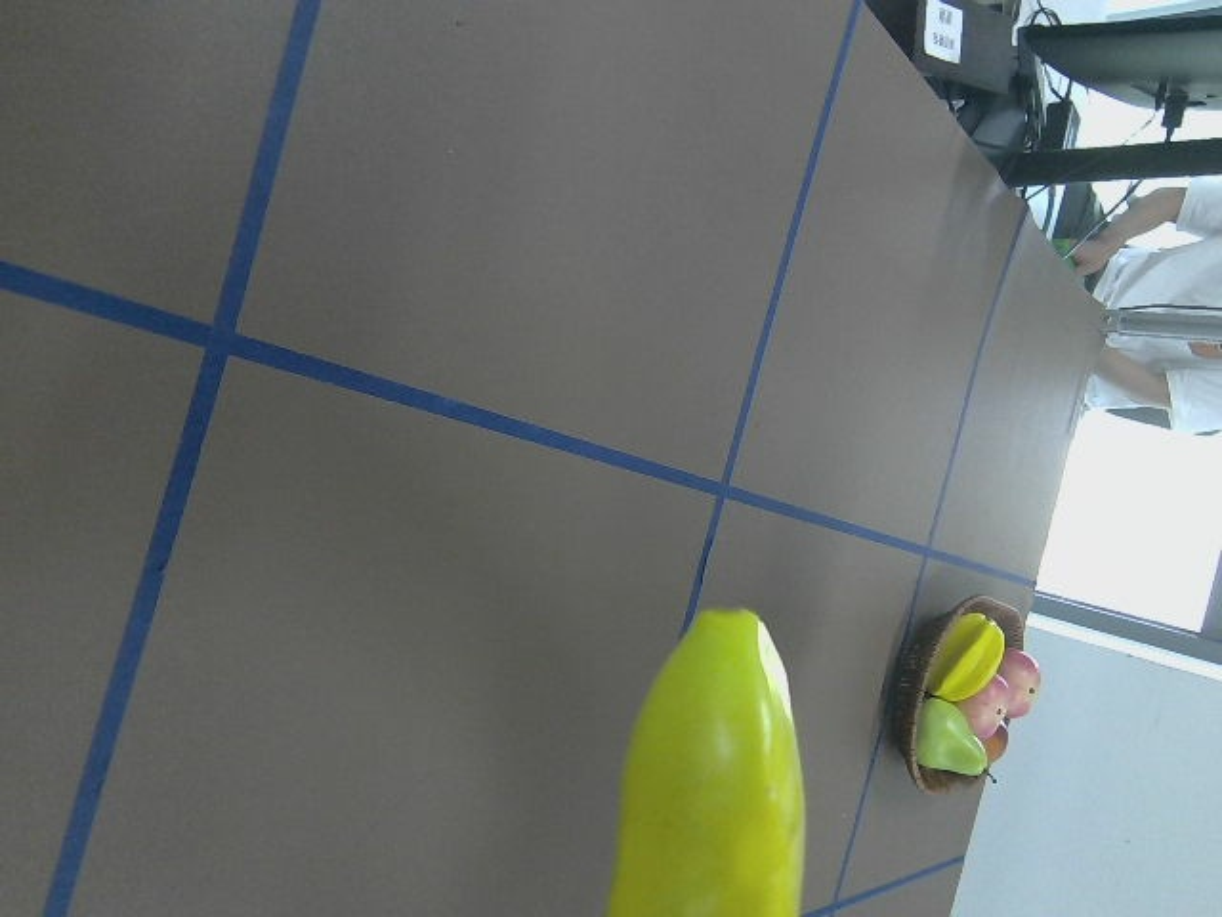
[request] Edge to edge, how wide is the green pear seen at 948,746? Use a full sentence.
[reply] The green pear seen at 948,746 is approximately 6.0 cm in width.
